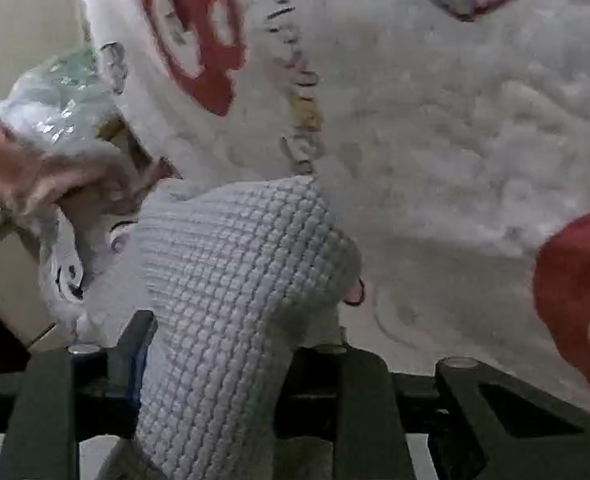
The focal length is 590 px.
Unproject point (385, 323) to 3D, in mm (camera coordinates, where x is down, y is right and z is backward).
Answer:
(78, 86, -552)

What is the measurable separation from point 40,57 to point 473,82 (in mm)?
854

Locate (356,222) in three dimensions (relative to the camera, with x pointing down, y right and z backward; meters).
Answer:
(-0.013, 0.048, -0.462)

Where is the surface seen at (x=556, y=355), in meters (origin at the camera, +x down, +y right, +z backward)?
(0.078, 0.174, -0.361)

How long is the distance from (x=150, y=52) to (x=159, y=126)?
0.09m

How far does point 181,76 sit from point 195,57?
0.195 feet

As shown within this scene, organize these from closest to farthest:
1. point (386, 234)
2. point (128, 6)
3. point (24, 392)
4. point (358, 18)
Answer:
1. point (24, 392)
2. point (358, 18)
3. point (386, 234)
4. point (128, 6)

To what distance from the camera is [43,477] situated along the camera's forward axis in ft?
0.20

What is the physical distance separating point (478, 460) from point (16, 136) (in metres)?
0.66

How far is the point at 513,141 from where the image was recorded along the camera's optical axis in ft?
0.92

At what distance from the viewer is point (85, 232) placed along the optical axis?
599 mm

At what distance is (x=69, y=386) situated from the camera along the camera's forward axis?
0.08 meters

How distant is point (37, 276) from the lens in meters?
0.71

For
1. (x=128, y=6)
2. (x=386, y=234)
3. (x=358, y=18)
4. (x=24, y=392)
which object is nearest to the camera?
(x=24, y=392)

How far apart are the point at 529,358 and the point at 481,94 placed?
0.662 feet

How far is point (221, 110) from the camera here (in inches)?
22.07

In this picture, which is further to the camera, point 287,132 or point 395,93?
point 287,132

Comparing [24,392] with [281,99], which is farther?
[281,99]

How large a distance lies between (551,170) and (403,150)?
112 millimetres

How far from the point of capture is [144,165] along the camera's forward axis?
69.1 cm

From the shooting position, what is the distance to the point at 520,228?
12.25 inches

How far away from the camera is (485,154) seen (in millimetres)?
305

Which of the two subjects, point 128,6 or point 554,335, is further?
point 128,6
